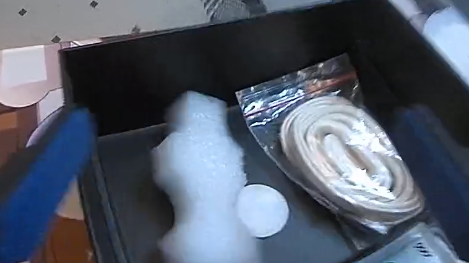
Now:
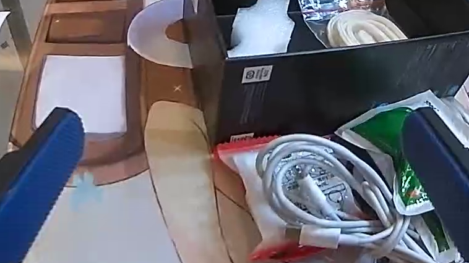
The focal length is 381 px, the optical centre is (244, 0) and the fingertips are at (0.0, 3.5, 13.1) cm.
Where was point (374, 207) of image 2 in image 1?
out of view
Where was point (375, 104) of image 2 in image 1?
[350, 253]
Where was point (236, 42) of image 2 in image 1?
[169, 183]
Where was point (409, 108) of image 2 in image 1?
out of view
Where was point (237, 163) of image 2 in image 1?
out of view
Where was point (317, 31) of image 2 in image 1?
[268, 145]
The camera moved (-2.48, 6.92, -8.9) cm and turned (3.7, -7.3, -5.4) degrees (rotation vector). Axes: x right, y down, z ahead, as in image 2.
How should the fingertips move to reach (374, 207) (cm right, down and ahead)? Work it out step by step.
Match in image 1: out of view, so can't triangulate
Depth by eye ~ 14.2 cm
Right of the camera ~ 5.7 cm
Down from the camera ~ 9.1 cm
Offset = (right, down, depth) - fingertips = (5.7, 9.1, 14.2) - (0.0, 3.5, 13.1) = (5.7, 5.6, 1.1) cm
Is that point where the fingertips would close? no
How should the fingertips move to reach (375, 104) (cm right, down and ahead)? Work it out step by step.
Match in image 1: (350, 253)
Lens distortion: too large to triangulate
Depth by eye ~ 21.0 cm
Right of the camera ~ 7.8 cm
Down from the camera ~ 6.2 cm
Offset = (right, down, depth) - fingertips = (7.8, 6.2, 21.0) - (0.0, 3.5, 13.1) = (7.8, 2.7, 7.9) cm
Is that point where the fingertips would close? no
